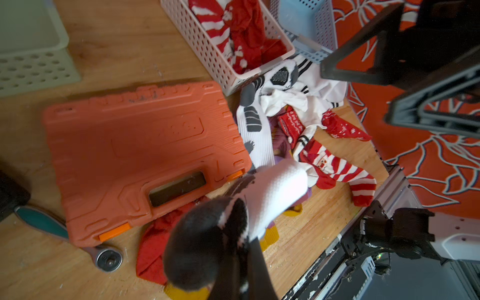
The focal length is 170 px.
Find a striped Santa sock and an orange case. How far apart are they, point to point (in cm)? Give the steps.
Striped Santa sock: at (335, 168), depth ≈ 42.2 cm
Orange case: at (145, 145), depth ≈ 25.6 cm
Difference across the image ≈ 38.3 cm
Depth difference = 42.2 - 25.6 = 16.6 cm
Total distance = √(difference across the image² + depth difference²) = √(38.3² + 16.6²) = 41.7 cm
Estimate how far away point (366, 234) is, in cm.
43.2
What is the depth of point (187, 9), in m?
0.33
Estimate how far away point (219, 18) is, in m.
0.38
